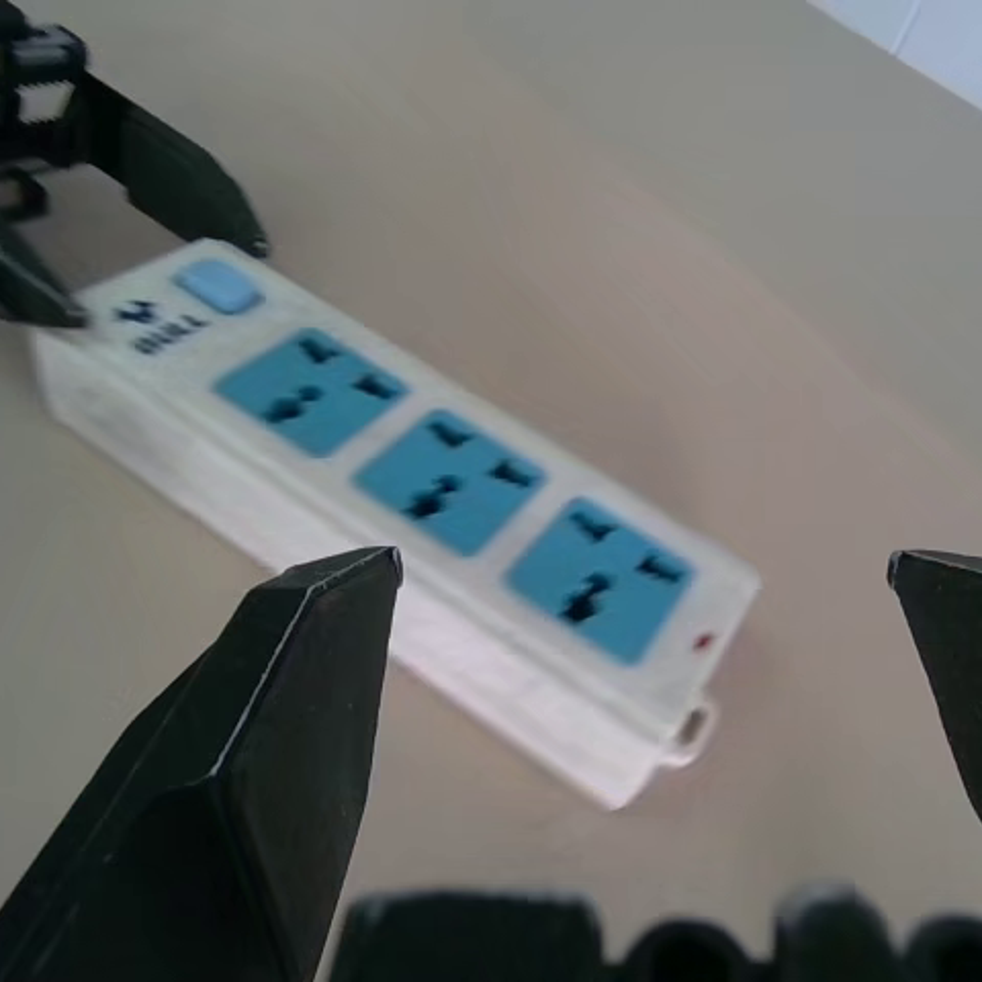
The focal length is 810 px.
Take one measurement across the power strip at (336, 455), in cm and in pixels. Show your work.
Physical span ≈ 20.0 cm
Edges: (91, 289), (714, 711)
Span in pixels = √((714 - 91)² + (711 - 289)²) = 752 px
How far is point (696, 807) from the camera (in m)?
0.201
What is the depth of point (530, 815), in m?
0.189
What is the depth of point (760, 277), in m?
0.389
